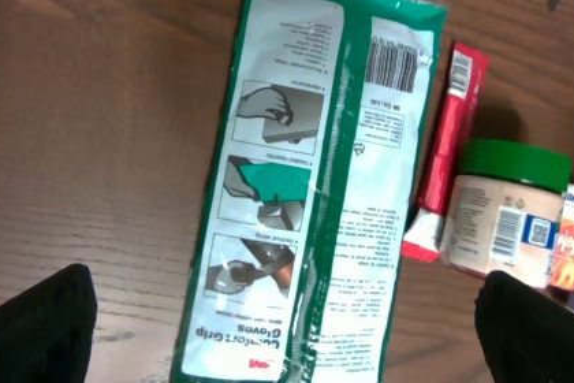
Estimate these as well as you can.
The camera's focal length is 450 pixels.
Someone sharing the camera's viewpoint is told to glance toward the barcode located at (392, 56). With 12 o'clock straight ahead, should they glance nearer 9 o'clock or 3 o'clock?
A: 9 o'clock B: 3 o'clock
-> B
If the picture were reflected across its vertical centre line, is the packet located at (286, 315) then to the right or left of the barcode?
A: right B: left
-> A
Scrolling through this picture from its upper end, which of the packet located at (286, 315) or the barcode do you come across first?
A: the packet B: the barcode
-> B
